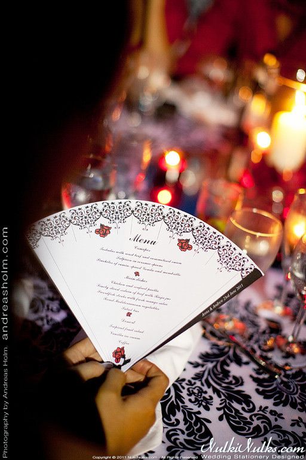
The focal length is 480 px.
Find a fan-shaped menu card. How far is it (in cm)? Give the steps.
Position in the image: (138, 272)
Edges: (37, 256), (258, 277)
Apparent span = sqrt((258 - 37)**2 + (277 - 256)**2) = 222 px
Real span ~ 25.2 cm
Distance = focal length * real span / apparent span = 480 * 25.2 / 222 = 54.5 cm
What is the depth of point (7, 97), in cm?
45.0
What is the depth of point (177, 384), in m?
0.602
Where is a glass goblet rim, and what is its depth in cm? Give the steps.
Position in the image: (260, 213)
Edges: (230, 215), (282, 229)
Apparent span = sqrt((282 - 230)**2 + (229 - 215)**2) = 54 px
Real span ~ 7.6 cm
Distance = focal length * real span / apparent span = 480 * 7.6 / 54 = 67.6 cm
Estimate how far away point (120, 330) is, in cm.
56.0
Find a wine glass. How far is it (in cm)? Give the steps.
Position in the image: (253, 244)
Edges: (232, 329), (261, 209)
Apparent span = sqrt((261 - 232)**2 + (329 - 209)**2) = 123 px
Real span ~ 17.2 cm
Distance = focal length * real span / apparent span = 480 * 17.2 / 123 = 67.1 cm
